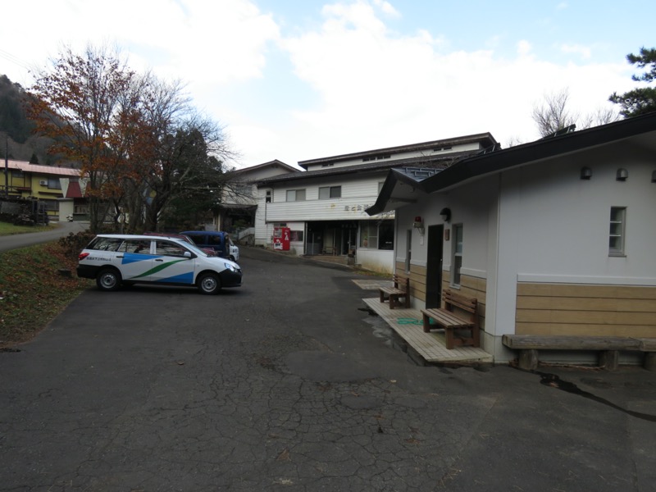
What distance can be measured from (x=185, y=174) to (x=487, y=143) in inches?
843

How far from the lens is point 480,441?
12.9 ft

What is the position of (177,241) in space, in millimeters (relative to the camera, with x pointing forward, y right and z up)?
(12742, -4644, 139)

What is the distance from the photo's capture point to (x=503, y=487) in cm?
318

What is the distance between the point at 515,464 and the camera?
11.6 feet

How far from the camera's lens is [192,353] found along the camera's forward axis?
21.7 ft

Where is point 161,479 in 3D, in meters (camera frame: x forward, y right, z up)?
(3.10, -1.25, -1.75)

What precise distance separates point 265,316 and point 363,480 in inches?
278

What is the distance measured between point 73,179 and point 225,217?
63.0ft

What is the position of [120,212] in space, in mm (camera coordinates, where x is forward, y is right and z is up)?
(21625, -10846, 1740)

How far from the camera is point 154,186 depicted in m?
24.0

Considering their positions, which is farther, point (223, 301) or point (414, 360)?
point (223, 301)

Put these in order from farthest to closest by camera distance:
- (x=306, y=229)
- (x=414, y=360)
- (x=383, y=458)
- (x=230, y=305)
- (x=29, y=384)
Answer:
(x=306, y=229) > (x=230, y=305) > (x=414, y=360) > (x=29, y=384) > (x=383, y=458)

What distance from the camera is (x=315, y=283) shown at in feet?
57.5

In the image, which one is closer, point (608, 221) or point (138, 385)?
point (138, 385)

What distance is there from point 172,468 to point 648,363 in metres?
7.26

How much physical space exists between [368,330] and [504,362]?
3.08 metres

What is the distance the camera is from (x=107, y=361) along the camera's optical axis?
19.7 feet

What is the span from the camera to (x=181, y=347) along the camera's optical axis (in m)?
6.97

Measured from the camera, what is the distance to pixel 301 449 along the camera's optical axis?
3660 mm

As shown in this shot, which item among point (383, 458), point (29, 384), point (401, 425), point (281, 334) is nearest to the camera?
point (383, 458)

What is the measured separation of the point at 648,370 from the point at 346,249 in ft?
83.2

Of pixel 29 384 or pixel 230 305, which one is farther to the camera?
pixel 230 305
